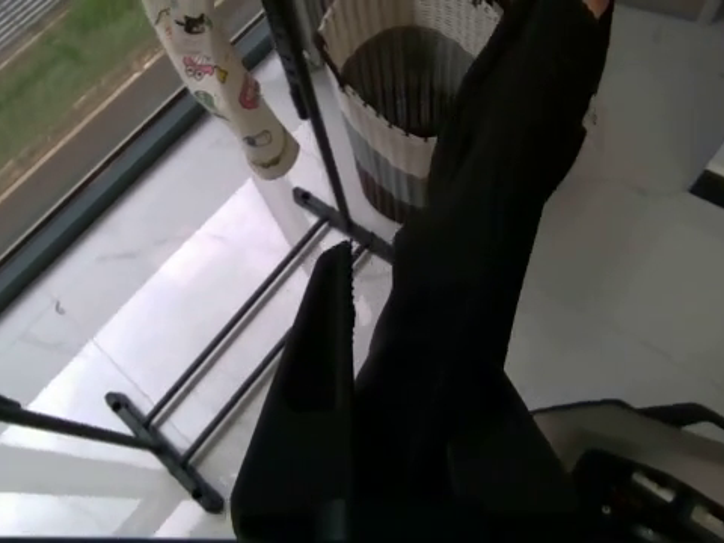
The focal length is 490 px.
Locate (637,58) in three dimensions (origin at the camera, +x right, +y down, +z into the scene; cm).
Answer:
(74.1, -57.8, 137.6)

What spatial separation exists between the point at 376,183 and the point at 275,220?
1.045 feet

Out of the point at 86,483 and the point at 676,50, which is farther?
the point at 676,50

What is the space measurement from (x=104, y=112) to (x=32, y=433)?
85.0 centimetres

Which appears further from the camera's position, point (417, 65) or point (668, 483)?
point (417, 65)

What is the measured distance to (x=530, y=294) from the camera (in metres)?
1.142

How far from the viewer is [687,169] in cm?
122.0

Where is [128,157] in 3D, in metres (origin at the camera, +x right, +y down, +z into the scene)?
(-0.671, -0.327, 1.371)

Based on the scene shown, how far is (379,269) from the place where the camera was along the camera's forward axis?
3.939 ft

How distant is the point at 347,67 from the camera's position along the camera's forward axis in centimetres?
110.2

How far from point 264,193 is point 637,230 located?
0.915 metres

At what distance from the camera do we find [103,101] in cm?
128.5

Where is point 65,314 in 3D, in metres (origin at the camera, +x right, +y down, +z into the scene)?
(-0.770, 0.112, 1.224)

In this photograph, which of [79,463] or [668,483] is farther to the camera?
[79,463]

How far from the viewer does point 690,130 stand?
126.3cm

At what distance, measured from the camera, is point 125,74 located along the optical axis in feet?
4.254

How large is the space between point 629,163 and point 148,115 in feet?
4.292

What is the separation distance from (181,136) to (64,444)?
88.6 centimetres

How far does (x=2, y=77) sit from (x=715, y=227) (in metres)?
1.661

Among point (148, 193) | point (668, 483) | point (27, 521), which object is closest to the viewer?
point (668, 483)

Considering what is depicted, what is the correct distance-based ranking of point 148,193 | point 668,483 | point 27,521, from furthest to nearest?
point 148,193
point 27,521
point 668,483

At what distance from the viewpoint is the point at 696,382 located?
103.4 cm

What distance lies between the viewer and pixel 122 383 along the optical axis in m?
1.135
